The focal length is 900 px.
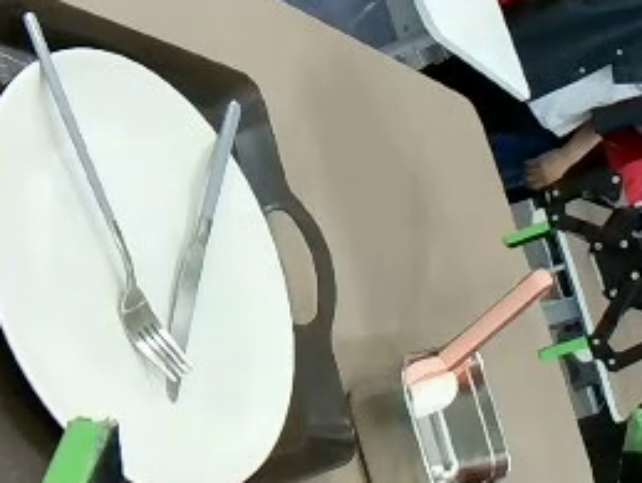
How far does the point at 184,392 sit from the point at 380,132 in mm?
489

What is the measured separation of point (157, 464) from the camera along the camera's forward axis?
0.443 m

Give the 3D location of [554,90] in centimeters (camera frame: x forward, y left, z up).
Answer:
(205.7, -55.0, 35.5)

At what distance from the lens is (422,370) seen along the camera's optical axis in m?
0.680

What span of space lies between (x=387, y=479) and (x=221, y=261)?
0.213 meters

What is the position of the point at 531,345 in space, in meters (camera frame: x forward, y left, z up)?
(1.149, -0.273, -0.138)

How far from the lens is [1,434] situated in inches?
15.11

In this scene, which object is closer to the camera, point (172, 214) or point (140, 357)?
point (140, 357)

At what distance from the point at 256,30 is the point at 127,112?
0.260 metres

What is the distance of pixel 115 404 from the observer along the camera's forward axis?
0.440m

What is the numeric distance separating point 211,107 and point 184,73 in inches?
1.70

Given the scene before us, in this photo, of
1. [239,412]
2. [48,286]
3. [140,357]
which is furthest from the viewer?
[239,412]

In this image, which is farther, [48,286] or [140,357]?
[140,357]

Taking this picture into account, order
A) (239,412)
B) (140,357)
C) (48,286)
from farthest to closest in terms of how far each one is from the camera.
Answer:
(239,412), (140,357), (48,286)

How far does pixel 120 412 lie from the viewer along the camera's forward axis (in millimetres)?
442

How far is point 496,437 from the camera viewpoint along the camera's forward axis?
78.3cm

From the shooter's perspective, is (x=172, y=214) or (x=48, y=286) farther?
(x=172, y=214)

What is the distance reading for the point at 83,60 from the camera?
0.489 meters

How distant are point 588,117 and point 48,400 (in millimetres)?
1920

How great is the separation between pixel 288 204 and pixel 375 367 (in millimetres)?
168

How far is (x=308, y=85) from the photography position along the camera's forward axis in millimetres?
805

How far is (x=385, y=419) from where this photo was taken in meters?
0.645

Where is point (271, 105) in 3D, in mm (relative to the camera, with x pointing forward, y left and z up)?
(727, 41, 111)
